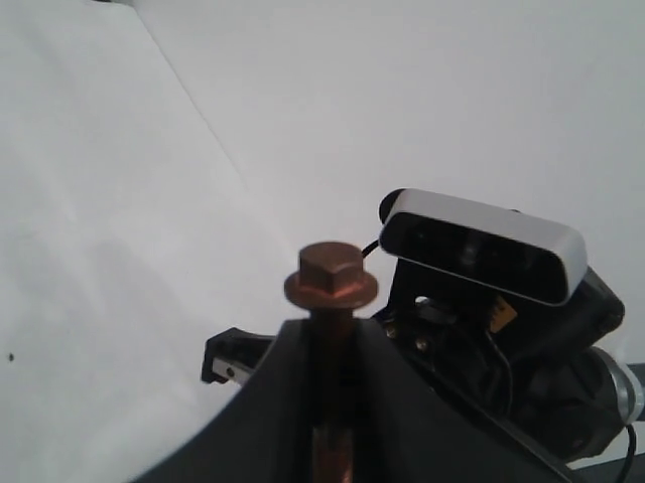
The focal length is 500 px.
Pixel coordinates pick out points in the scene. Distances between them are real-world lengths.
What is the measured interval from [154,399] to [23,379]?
0.095m

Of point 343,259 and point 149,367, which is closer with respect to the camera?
point 343,259

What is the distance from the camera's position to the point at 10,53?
0.429 m

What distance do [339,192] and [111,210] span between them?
351 mm

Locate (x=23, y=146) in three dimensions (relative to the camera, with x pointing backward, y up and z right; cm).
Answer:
(-38.2, 5.6, -22.8)

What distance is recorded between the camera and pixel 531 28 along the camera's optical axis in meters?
0.623

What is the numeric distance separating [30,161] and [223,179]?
0.303 meters

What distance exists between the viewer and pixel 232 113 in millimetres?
726

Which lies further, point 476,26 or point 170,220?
point 476,26

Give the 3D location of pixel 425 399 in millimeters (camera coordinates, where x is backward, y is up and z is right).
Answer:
(-80, -29, 16)

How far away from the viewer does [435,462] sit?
2.48 inches

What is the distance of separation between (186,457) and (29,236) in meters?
0.327

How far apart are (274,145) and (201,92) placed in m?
0.135

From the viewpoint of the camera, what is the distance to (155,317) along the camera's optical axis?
0.399m

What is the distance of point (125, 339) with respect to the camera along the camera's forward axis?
1.180 feet

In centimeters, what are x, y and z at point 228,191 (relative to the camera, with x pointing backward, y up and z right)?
(-66.1, 3.8, -12.6)

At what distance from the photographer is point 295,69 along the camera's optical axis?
0.695 meters

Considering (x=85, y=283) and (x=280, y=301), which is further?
(x=280, y=301)

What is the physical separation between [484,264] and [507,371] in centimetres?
4.2

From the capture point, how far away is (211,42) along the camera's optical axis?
71.6 cm

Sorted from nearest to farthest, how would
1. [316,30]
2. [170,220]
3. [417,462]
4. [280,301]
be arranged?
[417,462], [170,220], [280,301], [316,30]

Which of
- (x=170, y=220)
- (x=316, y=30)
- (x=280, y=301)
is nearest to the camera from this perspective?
(x=170, y=220)

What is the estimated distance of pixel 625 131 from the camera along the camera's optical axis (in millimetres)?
626
